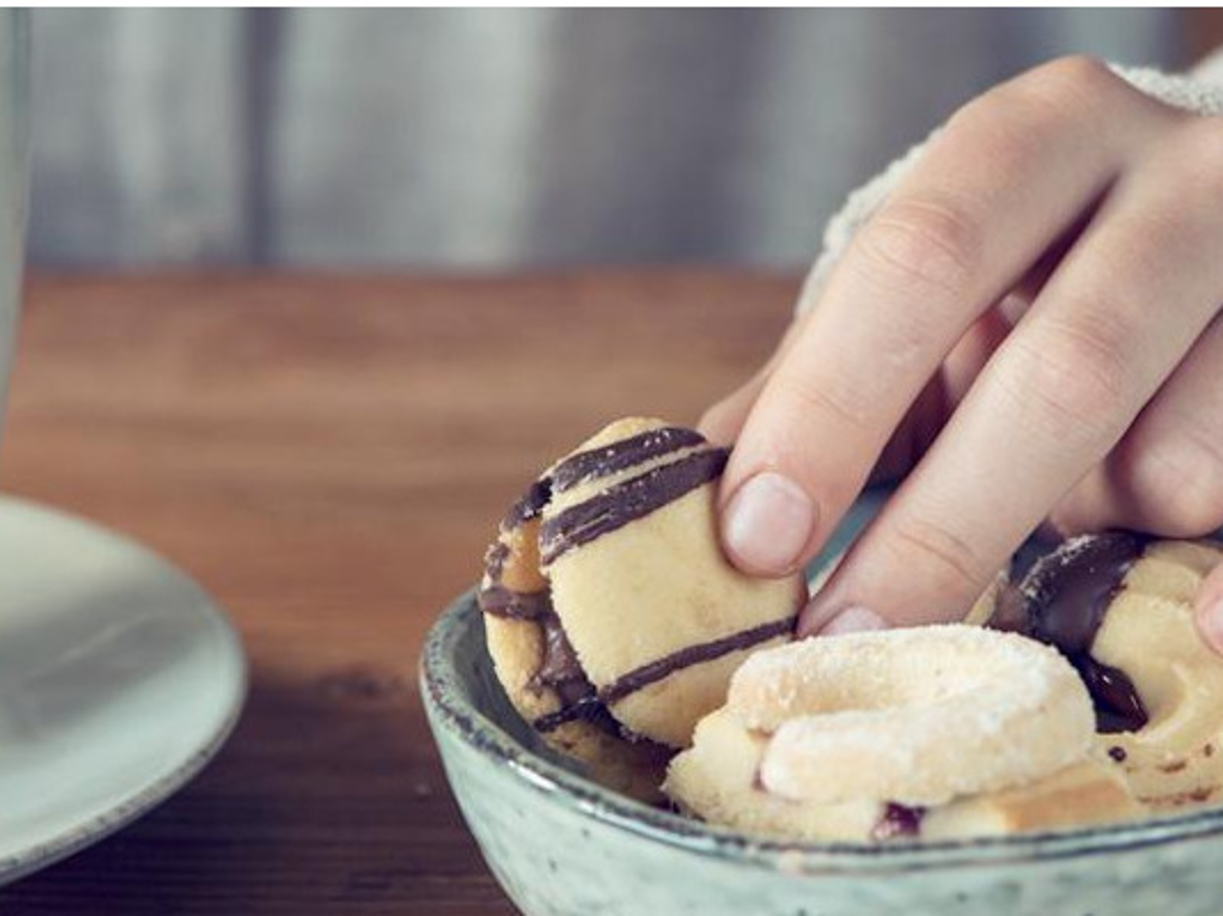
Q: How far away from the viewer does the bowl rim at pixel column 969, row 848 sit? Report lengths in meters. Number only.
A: 0.345
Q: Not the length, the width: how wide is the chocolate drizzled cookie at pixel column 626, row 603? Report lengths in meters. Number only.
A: 0.037
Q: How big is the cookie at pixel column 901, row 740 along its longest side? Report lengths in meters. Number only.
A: 0.045
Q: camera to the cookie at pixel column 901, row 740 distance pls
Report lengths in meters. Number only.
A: 0.352
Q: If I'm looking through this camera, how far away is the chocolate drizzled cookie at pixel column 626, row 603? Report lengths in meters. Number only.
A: 0.388
